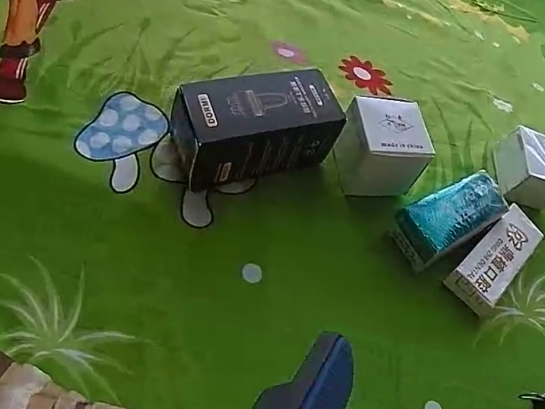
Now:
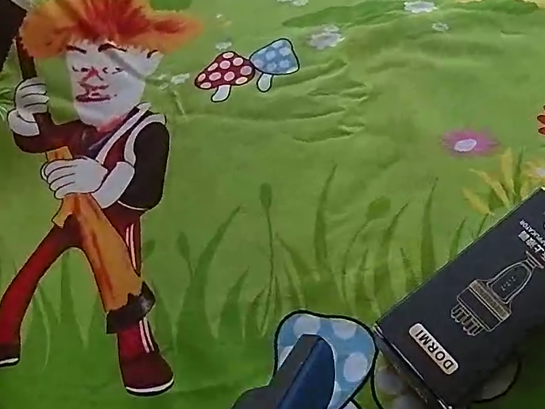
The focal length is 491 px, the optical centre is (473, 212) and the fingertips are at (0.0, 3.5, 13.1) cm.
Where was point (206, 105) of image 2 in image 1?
out of view
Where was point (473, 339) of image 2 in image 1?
[234, 116]
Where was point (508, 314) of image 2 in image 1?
[262, 114]
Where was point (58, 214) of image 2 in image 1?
out of view
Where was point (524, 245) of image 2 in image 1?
[291, 87]
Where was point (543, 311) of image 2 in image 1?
[285, 125]
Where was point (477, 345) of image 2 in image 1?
[234, 120]
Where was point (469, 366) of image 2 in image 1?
[224, 130]
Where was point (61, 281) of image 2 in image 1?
out of view
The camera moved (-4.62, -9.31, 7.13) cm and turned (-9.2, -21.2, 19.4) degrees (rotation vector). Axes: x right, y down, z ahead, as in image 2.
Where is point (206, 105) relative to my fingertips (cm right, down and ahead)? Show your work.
In image 1: out of view, so can't triangulate
Estimated depth ≈ 24.0 cm
Right of the camera ≈ -14.9 cm
Down from the camera ≈ -6.0 cm
Offset = (right, down, depth) - fingertips = (-14.9, -6.0, 24.0) - (0.0, 3.5, 13.1) = (-14.9, -9.5, 10.9) cm
Between the fingers? no
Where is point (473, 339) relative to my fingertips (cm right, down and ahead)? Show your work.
In image 1: (234, 116)
Lens distortion: noticeable, but triangulation still works here
With the camera's turn undone = (234, 116) rotated by (9.2, 21.2, -19.4) degrees = (397, 98)
Disparity in y = 98 - 339 = -241 px
Pixels from centre = 98 - 212 = -114 px
Depth = (focal length × move down - pixels from centre × move ahead) / disparity = (491 × (-9.31) - (-114) × 7.13) / (-241) = (-4571.21 - (-812.82)) / (-241) = -3758.39 / (-241) = 15.6 cm
Right of the camera = (x - centre x) × depth / focal length = (473 - 473) × 15.6 / 491 = 0.0 cm
Down from the camera = (y - centre y) × depth / focal length = (339 - 212) × 15.6 / 491 = 4.0 cm
Offset = (right, down, depth) - fingertips = (0.0, 4.0, 15.6) - (0.0, 3.5, 13.1) = (0.0, 0.5, 2.5) cm
Between the fingers? no
